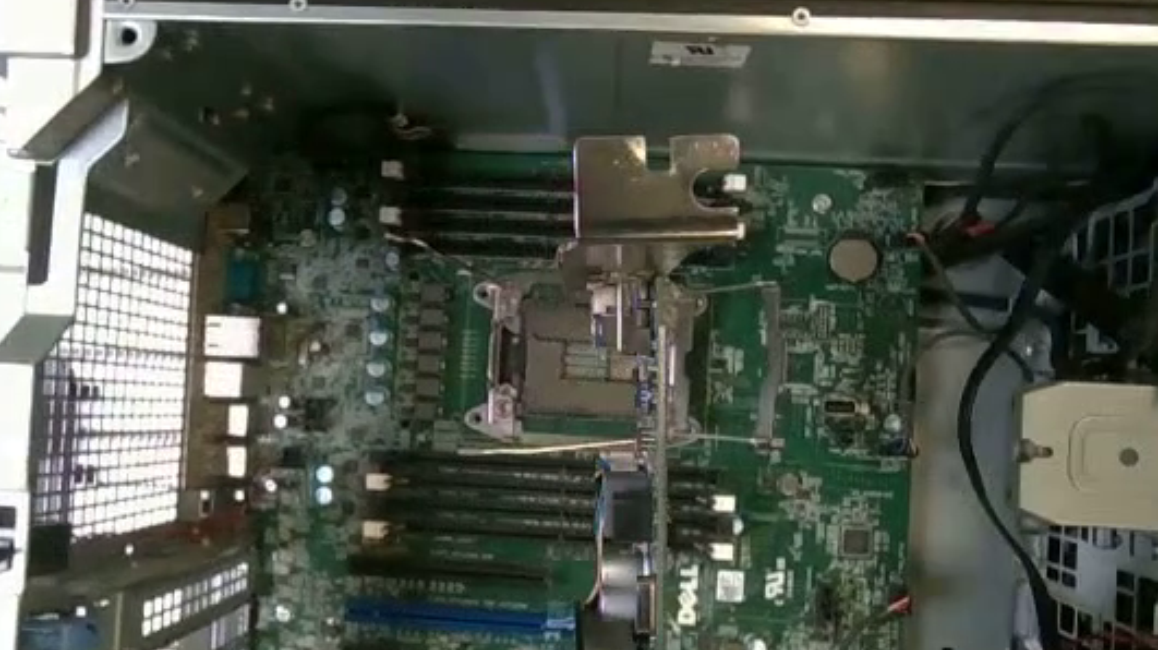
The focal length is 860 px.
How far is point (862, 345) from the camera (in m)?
0.374
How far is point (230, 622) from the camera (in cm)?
36.4
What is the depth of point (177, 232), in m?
0.337
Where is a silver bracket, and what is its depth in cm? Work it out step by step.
Pixel: (1113, 456)
Endpoints: (1134, 527), (1141, 386)
Apparent size = √((1141 − 1134)² + (527 − 386)²) = 141 px
Physical size ≈ 4.7 cm
Depth = focal length × physical size / apparent size = 860 × 4.7 / 141 = 28.7 cm
